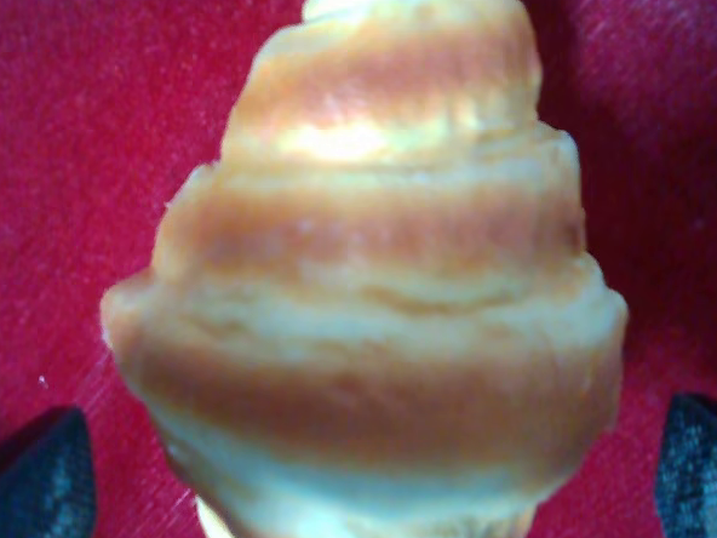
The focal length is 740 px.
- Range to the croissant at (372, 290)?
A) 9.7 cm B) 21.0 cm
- A
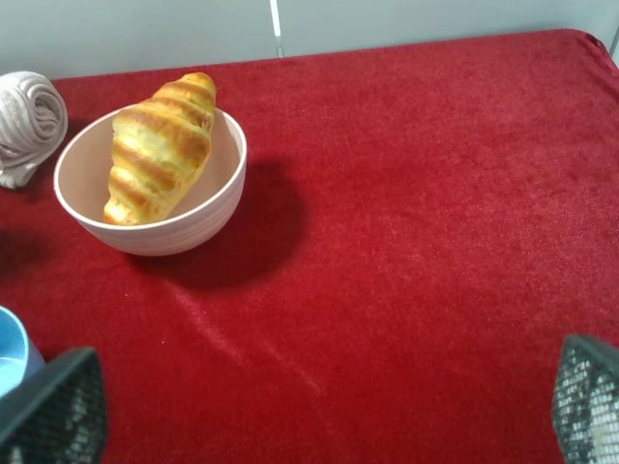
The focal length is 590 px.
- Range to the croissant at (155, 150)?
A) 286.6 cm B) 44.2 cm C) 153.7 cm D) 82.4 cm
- B
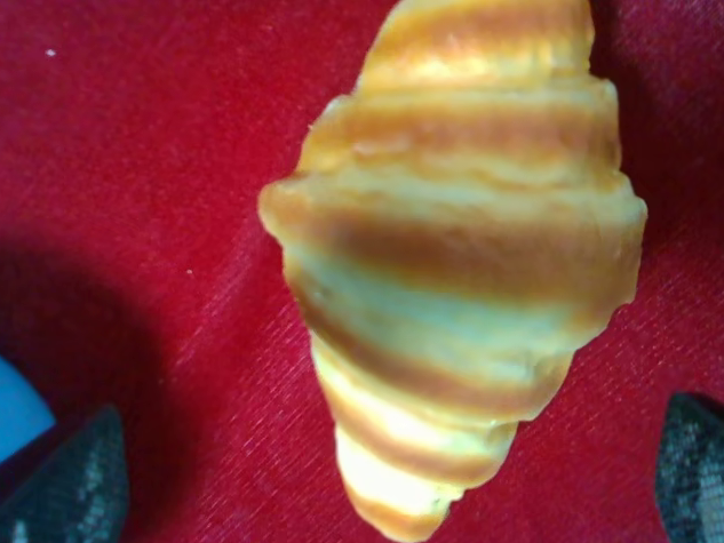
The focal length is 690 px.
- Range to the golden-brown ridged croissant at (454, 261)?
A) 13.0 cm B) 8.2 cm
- A
